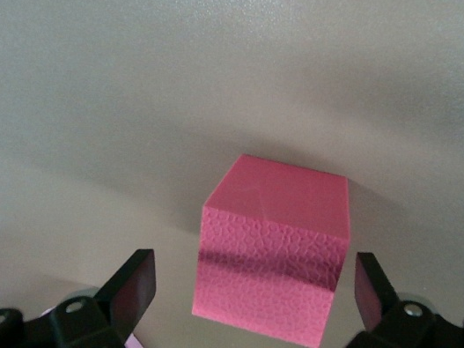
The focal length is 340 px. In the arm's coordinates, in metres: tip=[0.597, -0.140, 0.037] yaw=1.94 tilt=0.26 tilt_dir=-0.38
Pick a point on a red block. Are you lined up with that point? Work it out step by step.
Red block: pixel (275, 265)
Spot straight below the gripper: (256, 269)
Gap right in the image ≈ 0.013 m
Gap up in the image ≈ 0.016 m
Image right, in the arm's axes = (cos(yaw), sin(yaw)) = (cos(1.94), sin(1.94)) = (-0.361, 0.933)
Image up, in the arm's axes = (-sin(yaw), cos(yaw)) = (-0.933, -0.361)
Move = gap right × image right + gap up × image up = 0.013 × (-0.361, 0.933) + 0.016 × (-0.933, -0.361) = (-0.020, 0.006) m
Target = tip + move = (0.597, -0.140) + (-0.020, 0.006) = (0.577, -0.134) m
Length of the move = √((-0.020)² + 0.006²) = 0.021 m
Lined up (within 0.02 m)? 0.021 ≥ 0.02, so no
